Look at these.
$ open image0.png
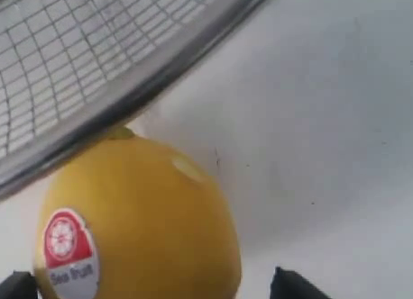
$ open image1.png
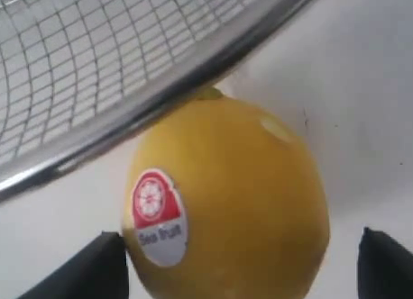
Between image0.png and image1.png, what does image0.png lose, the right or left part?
left

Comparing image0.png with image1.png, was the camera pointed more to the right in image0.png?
yes

